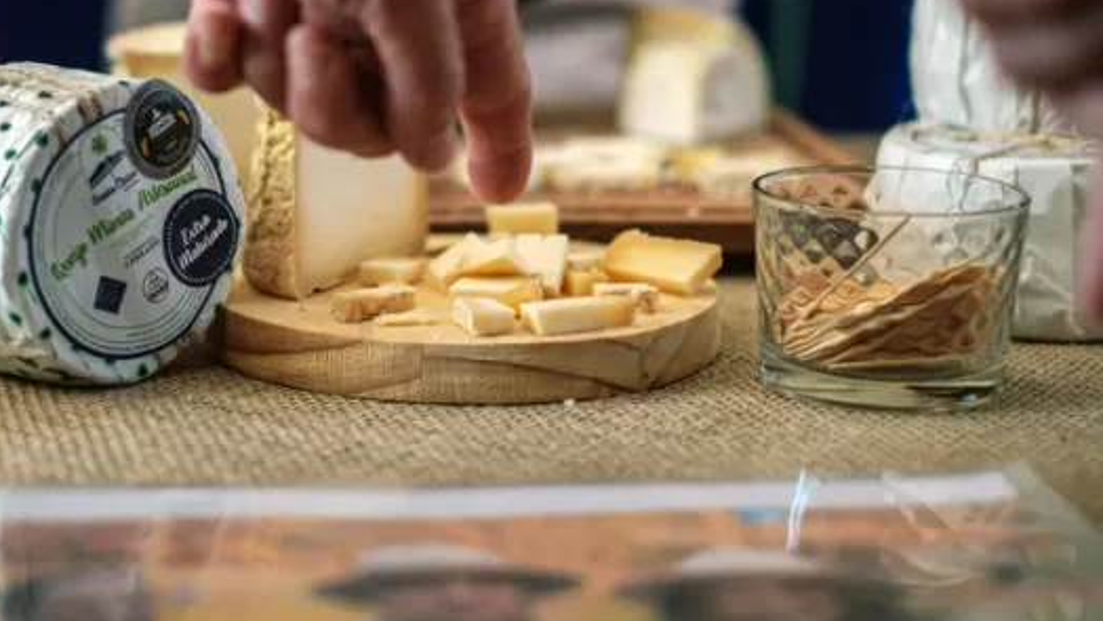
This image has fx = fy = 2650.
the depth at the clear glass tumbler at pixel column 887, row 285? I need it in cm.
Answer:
The camera is 82.1 cm from the clear glass tumbler at pixel column 887, row 285.
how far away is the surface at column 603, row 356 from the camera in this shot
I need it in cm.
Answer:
Around 83.6 cm.
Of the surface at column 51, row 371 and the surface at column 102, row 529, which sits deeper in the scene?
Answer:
That would be the surface at column 51, row 371.
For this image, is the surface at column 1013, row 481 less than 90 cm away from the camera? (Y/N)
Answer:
Y
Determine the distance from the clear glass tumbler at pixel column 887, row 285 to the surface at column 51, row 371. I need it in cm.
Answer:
26.2 cm
